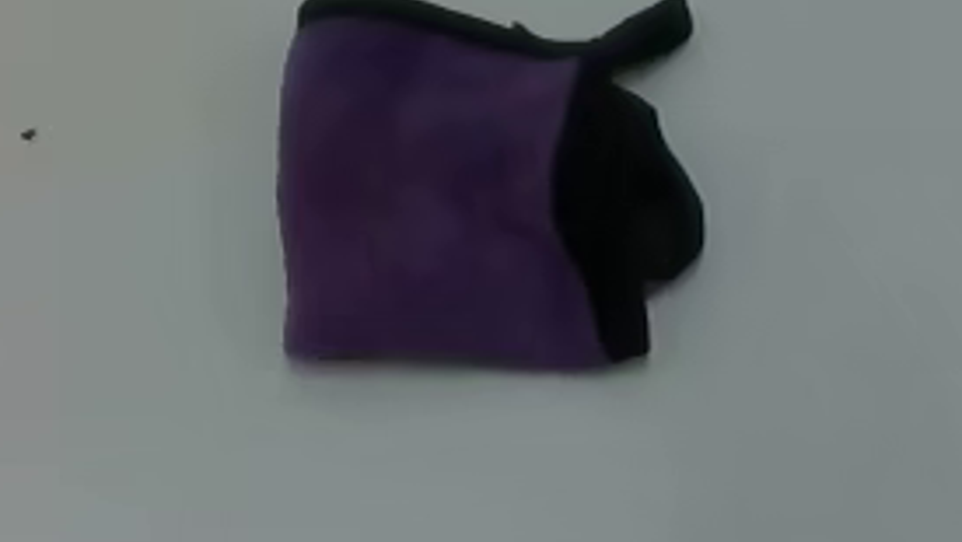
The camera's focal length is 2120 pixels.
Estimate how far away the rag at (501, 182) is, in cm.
57.1
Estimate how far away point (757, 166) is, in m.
0.60
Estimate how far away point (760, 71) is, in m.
0.61
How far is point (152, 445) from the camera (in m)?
0.54
